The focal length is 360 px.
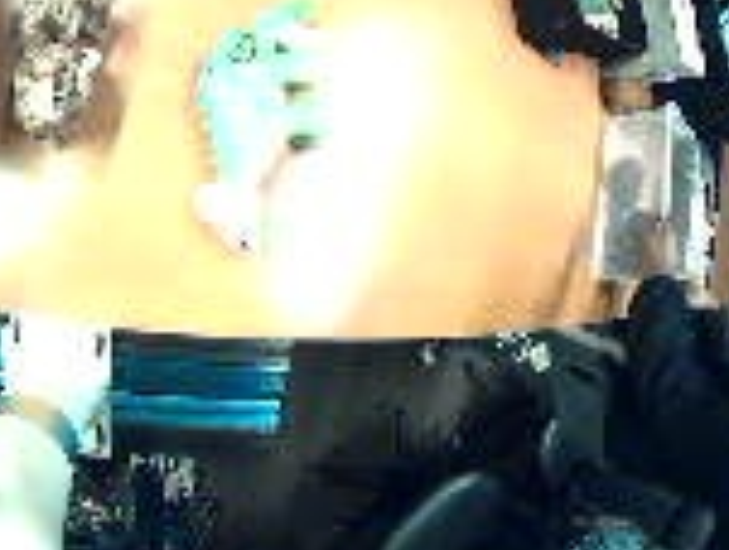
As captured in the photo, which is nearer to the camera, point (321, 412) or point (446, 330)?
point (446, 330)

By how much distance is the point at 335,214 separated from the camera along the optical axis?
45.0 cm

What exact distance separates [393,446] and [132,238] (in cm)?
152.3

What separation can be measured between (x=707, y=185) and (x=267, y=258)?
157.1 cm

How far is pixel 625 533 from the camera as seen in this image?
0.960 meters

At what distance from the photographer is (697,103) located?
736mm

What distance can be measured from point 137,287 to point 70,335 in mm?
106

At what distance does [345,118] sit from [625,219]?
2.292 ft

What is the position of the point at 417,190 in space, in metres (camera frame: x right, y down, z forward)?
(0.076, -0.121, 0.505)

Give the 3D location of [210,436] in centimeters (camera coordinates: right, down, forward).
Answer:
(-21.2, 22.3, 45.4)

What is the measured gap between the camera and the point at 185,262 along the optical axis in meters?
0.374

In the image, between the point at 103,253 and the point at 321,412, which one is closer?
the point at 103,253

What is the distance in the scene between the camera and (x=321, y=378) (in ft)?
4.415

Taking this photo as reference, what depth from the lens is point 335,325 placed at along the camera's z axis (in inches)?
18.75

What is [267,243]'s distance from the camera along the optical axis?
0.415 meters

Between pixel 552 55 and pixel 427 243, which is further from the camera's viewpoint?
pixel 552 55

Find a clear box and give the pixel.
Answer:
(649, 195)

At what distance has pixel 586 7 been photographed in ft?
1.892
